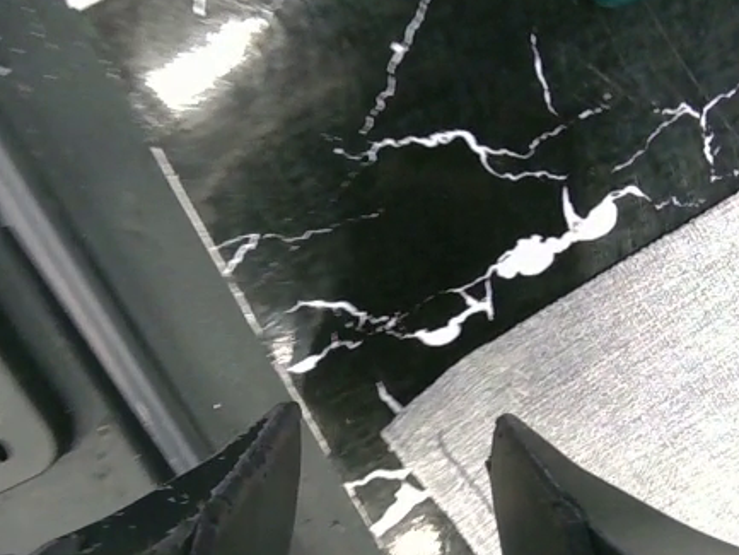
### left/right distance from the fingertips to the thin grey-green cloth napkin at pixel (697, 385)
right 7.2 cm

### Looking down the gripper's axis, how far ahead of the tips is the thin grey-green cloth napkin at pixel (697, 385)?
roughly 1.1 cm

